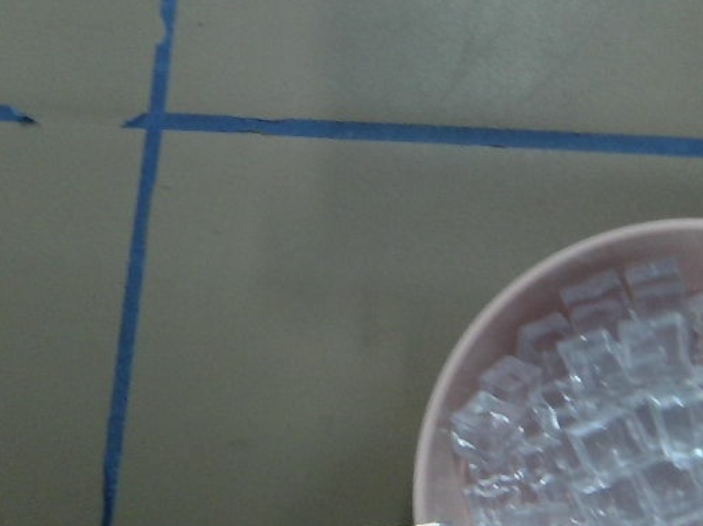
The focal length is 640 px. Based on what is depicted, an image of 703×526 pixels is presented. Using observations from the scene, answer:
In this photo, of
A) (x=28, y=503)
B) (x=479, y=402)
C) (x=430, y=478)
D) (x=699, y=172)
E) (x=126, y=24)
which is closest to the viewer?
(x=430, y=478)

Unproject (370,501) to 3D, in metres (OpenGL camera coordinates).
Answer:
(0.010, -0.123, -0.326)

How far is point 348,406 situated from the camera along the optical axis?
1.094 feet

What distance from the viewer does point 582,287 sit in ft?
0.89

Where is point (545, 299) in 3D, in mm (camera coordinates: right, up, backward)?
(82, -16, -269)

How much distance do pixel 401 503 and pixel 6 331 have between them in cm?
24.1

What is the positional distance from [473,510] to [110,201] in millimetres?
254

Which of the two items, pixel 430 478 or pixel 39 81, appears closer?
pixel 430 478

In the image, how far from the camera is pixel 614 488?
10.13 inches

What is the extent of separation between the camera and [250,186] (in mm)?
355

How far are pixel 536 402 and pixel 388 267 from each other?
0.11 metres

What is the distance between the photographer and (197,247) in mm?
355

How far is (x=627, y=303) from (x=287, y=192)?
0.18 metres

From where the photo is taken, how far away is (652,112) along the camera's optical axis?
331 millimetres

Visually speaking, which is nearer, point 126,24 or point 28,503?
point 28,503

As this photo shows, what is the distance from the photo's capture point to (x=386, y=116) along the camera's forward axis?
0.35m

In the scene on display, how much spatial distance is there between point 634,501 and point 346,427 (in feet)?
0.46

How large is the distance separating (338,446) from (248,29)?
0.778ft

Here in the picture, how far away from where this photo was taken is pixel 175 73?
14.50 inches

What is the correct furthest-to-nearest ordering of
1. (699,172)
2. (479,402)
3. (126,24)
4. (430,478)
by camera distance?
(126,24), (699,172), (479,402), (430,478)

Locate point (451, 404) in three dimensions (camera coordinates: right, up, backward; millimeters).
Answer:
(40, -57, -255)

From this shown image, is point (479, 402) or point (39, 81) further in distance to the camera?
point (39, 81)

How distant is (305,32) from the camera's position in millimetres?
361
